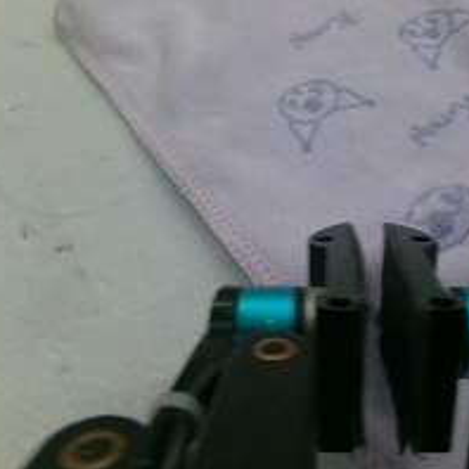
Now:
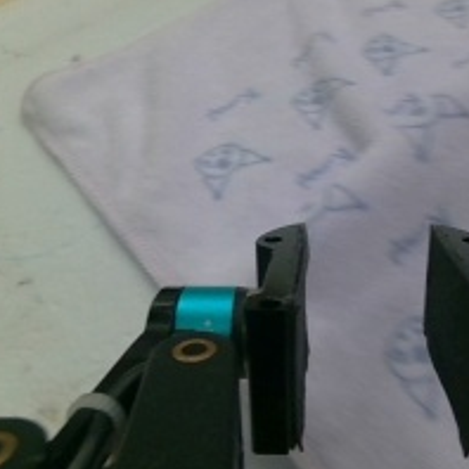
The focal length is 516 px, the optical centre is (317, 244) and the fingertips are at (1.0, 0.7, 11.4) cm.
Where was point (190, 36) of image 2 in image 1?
out of view
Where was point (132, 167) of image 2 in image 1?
[195, 102]
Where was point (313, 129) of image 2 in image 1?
[429, 68]
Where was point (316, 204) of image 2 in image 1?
[434, 166]
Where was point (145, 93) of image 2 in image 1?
[210, 9]
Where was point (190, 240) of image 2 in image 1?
[272, 201]
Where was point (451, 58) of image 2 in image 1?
out of view
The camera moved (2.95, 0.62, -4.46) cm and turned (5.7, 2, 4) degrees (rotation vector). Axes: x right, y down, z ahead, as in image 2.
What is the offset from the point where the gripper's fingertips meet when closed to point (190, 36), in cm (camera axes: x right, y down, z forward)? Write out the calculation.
Match in image 1: out of view, so can't triangulate
Estimated depth ≈ 27.4 cm
Right of the camera = (x - centre x) × depth / focal length = (190 - 317) × 27.4 / 516 = -6.7 cm
Down from the camera = (y - centre y) × depth / focal length = (36 - 244) × 27.4 / 516 = -11.0 cm
Offset = (right, down, depth) - fingertips = (-6.7, -11.0, 27.4) - (1.0, 0.7, 11.4) = (-7.7, -11.7, 16.0) cm
Would closing now pinch that exact spot? no
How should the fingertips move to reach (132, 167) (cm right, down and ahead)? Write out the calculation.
Match in image 1: (195, 102)
Lens distortion: small
Without the rotation = (195, 102) rotated by (-5.7, -2, -4) degrees = (171, 164)
Disparity in x = 171 - 132 = 39 px
Pixels from centre = 171 - 317 = -146 px
Depth = (focal length × move right - pixels from centre × move ahead) / disparity = (516 × 2.95 - (-146) × (-4.46)) / 39 = (1522.2 - 651.16) / 39 = 871.04 / 39 = 22.3 cm
Right of the camera = (x - centre x) × depth / focal length = (132 - 317) × 22.3 / 516 = -8.0 cm
Down from the camera = (y - centre y) × depth / focal length = (167 - 244) × 22.3 / 516 = -3.3 cm
Offset = (right, down, depth) - fingertips = (-8.0, -3.3, 22.3) - (1.0, 0.7, 11.4) = (-9.0, -4.0, 10.9) cm
Would closing now pinch that exact spot? no
